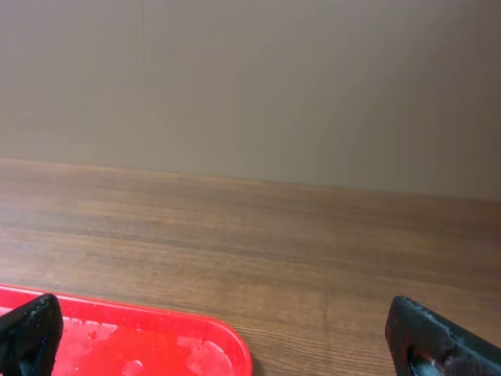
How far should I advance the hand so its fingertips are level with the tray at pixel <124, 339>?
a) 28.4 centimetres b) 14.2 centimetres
b

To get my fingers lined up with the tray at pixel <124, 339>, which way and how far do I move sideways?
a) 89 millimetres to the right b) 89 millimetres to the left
b

